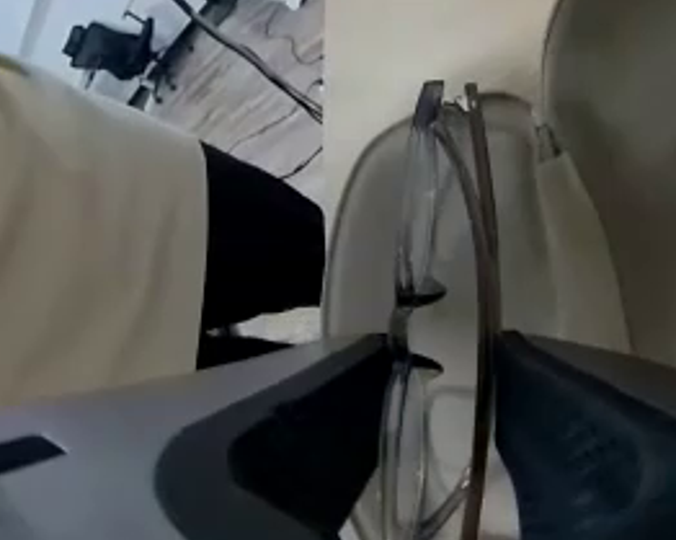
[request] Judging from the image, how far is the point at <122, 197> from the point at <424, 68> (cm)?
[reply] 23.6 cm.
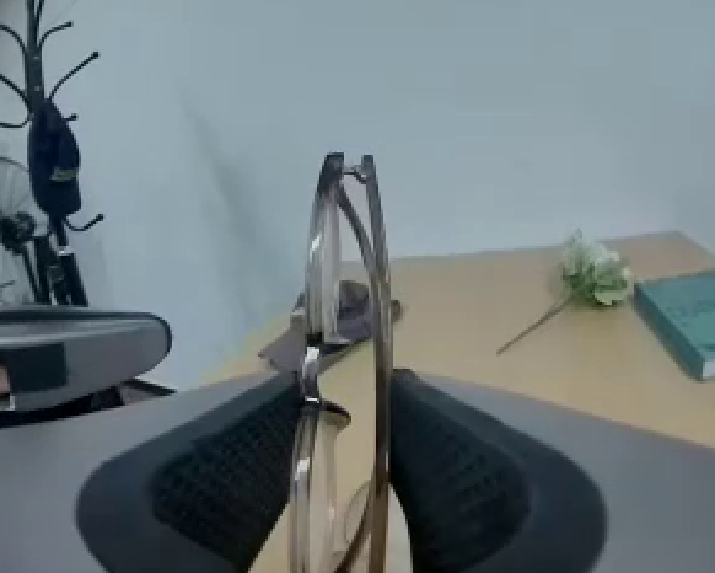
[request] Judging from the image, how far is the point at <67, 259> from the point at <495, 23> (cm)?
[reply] 148.8 cm.
